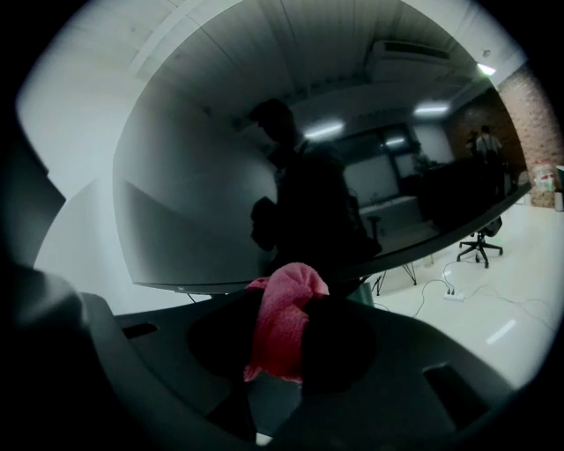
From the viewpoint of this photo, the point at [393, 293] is 1.079 m away.
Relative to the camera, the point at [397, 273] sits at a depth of 1.272 m.
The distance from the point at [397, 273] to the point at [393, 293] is 0.318 m.
